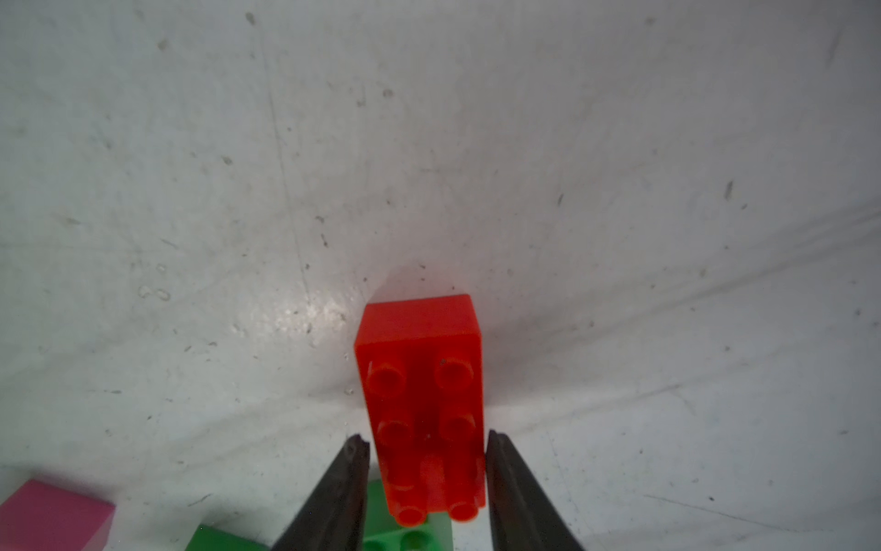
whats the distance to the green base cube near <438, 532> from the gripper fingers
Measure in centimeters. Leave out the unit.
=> 3.8
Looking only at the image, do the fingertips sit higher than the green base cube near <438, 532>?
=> yes
